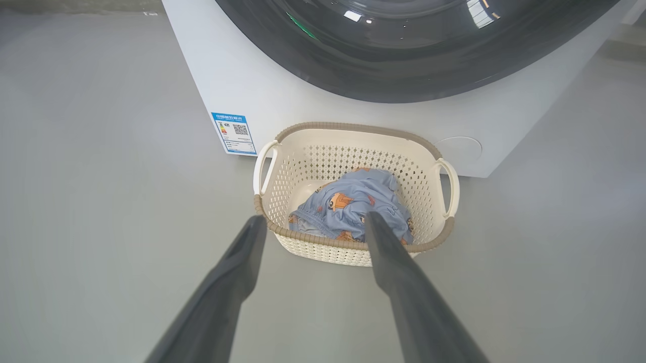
Input: I'd like the distance from the camera to the washing machine door located at 404,61. (in mm) Leave out the unit.
Output: 302
Input: I'd like the distance from the camera to the point at 80,115. (in mm) Leave out the unit.
Output: 628
Input: I'd like the distance from the camera to the point at 462,61. (in mm) Leave out the unit.
Output: 288
Input: I'd like the distance from the camera to the point at 300,221. (in mm) Leave out the unit.
Output: 451
Input: I'd like the distance from the camera to the point at 194,47. (in mm) Leave out the unit.
Output: 347
